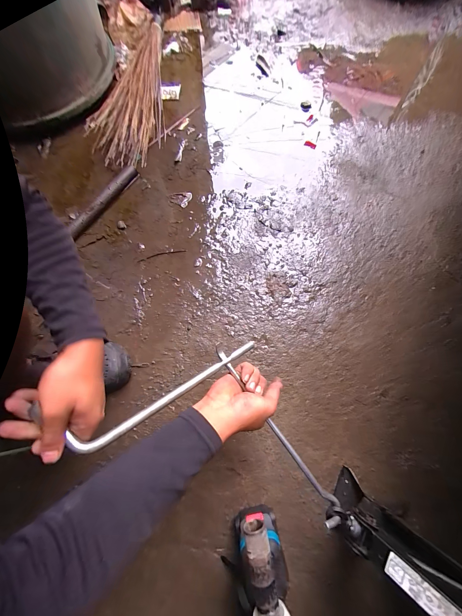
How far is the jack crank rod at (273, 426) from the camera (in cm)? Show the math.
Opposite edges: (216, 346), (340, 511)
True size ≈ 30.9 cm
Size in pixels = sqrt((340 - 216)^2 + (511 - 346)^2) = 206 px
Focal length ≈ 230 px
Depth = focal length * true size / size in pixels = 230 * 30.9 / 206 = 34.5 cm
